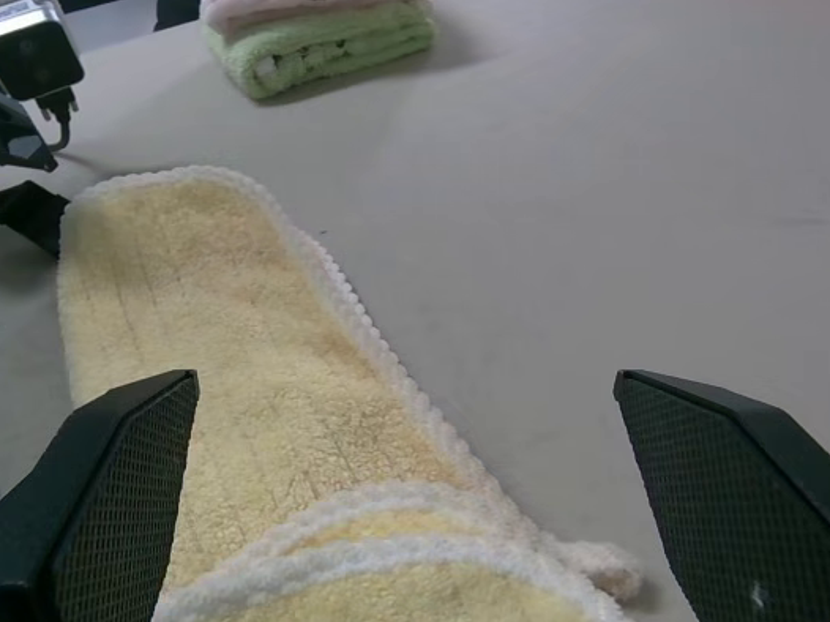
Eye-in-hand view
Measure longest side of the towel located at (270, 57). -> 15.9 cm.
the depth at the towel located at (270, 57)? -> 43.4 cm.
